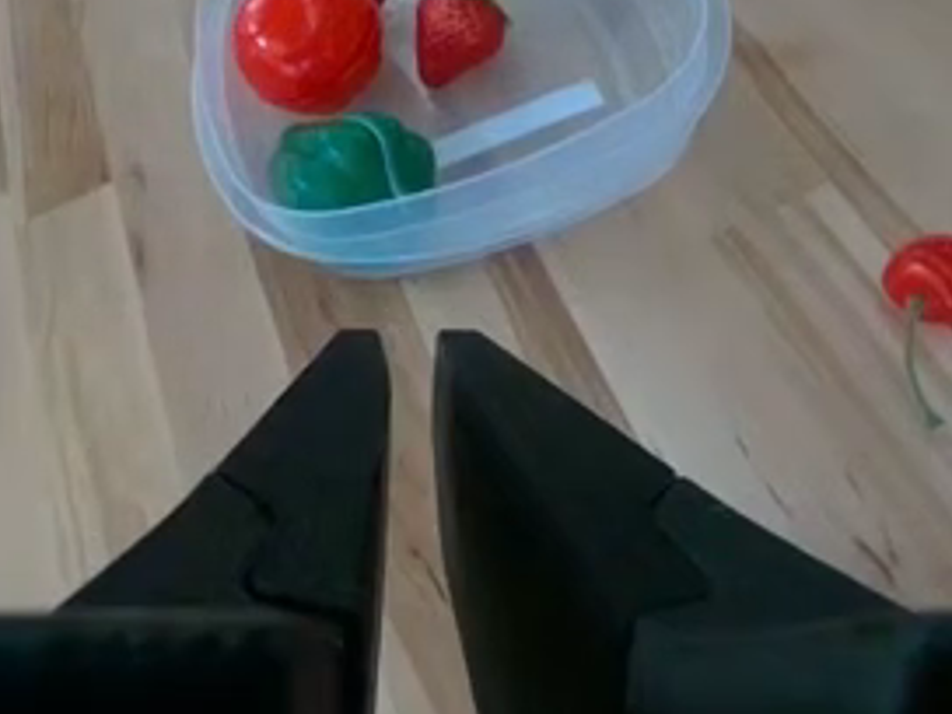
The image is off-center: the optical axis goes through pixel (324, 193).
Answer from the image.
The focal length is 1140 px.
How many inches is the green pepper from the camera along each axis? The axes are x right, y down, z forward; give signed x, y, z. [0.4, -0.4, 14.0]
